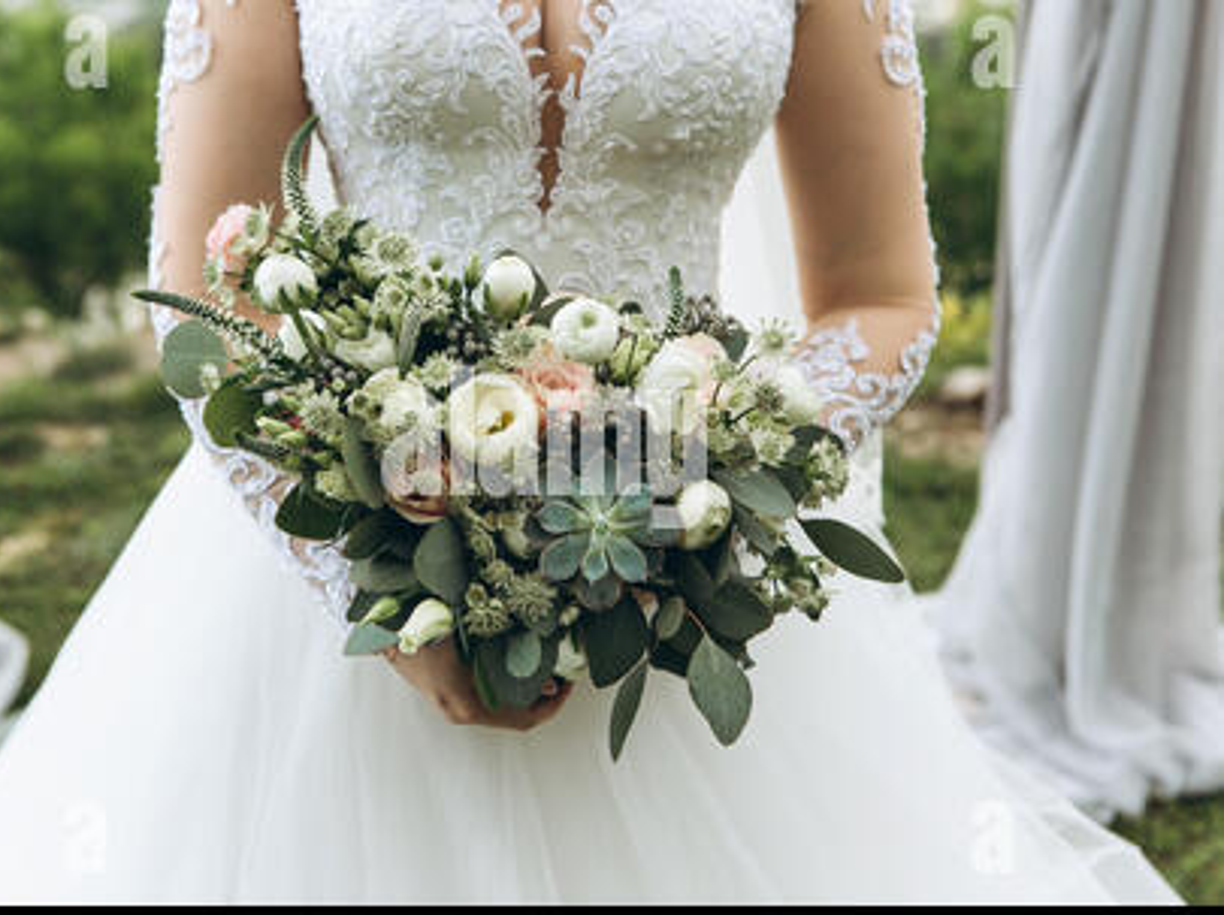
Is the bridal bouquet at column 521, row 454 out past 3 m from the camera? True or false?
False
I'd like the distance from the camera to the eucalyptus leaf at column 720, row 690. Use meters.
1.144 m
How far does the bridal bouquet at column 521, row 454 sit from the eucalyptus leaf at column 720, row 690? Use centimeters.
17.4 cm
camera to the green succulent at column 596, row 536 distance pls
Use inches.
43.7 in
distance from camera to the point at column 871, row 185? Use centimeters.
143.5 cm
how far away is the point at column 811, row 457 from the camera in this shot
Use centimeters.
118.5 cm
